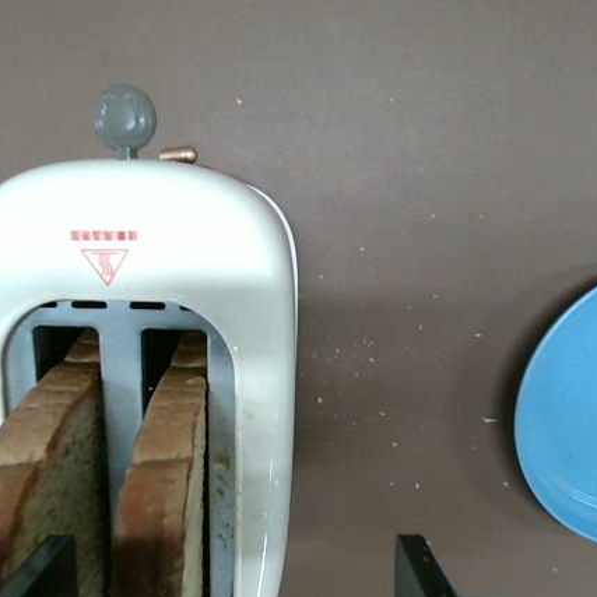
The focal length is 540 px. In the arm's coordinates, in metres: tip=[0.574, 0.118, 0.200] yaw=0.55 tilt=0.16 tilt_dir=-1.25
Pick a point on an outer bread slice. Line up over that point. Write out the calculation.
Outer bread slice: pixel (31, 474)
Going straight down, the gripper lands at: (249, 471)
Gap right in the image: about -0.060 m
Gap up in the image: about 0.025 m
Image right, in the arm's axes = (cos(yaw), sin(yaw)) = (cos(0.55), sin(0.55)) = (0.853, 0.523)
Image up, in the arm's axes = (-sin(yaw), cos(yaw)) = (-0.523, 0.853)
Move = gap right * image right + gap up * image up = -0.060 * (0.853, 0.523) + 0.025 * (-0.523, 0.853) = (-0.064, -0.010) m
Goal = tip + move = (0.574, 0.118) + (-0.064, -0.010) = (0.510, 0.108) m
Distance to move = sqrt((-0.064)^2 + (-0.010)^2) = 0.065 m
Lined up before moving (within 0.02 m)? 0.065 >= 0.02, so no
